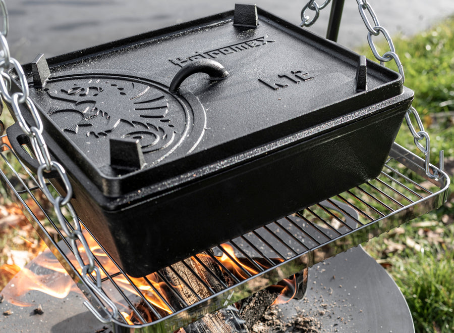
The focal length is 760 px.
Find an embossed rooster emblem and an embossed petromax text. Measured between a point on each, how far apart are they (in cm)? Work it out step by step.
Embossed rooster emblem: at (115, 111), depth ~ 72.3 cm
Embossed petromax text: at (223, 51), depth ~ 82.5 cm
Difference across the image ~ 12.5 cm
Depth difference = 82.5 - 72.3 = 10.2 cm
Distance = sqrt(difference across the image**2 + depth difference**2) = sqrt(12.5**2 + 10.2**2) = 16.1 cm
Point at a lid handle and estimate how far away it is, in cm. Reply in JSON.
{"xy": [199, 68], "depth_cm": 73.1}
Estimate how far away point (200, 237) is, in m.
0.695
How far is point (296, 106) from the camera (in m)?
0.726
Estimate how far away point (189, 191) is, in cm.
65.8
